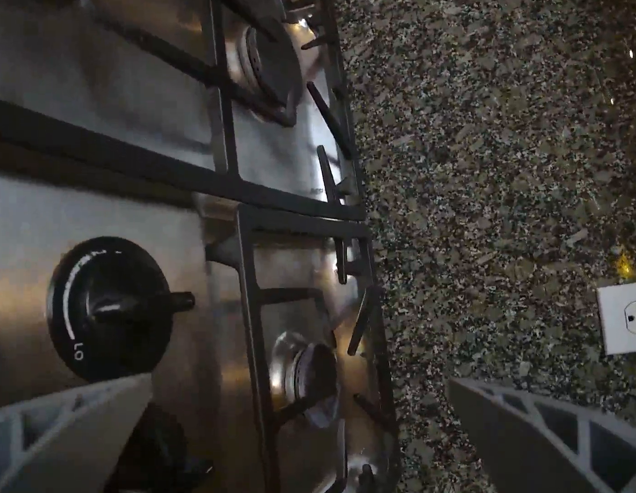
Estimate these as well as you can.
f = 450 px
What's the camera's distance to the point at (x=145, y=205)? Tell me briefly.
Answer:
That's 22.7 cm.
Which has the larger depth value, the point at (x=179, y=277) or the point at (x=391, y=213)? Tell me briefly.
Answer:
the point at (x=391, y=213)
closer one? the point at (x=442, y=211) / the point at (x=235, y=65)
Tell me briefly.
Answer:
The point at (x=235, y=65) is closer to the camera.
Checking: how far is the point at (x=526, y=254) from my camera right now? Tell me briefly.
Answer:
It's roughly 46.9 cm from the lens.
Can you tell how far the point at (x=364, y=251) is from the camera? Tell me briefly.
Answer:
46.6 cm, roughly.
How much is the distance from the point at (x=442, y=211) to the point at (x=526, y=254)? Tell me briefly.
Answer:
Best guess: 10.3 cm.
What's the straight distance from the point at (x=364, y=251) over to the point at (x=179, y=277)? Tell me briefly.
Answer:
26.0 cm
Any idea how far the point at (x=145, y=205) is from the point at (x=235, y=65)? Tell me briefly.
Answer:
Roughly 14.7 cm in a straight line.
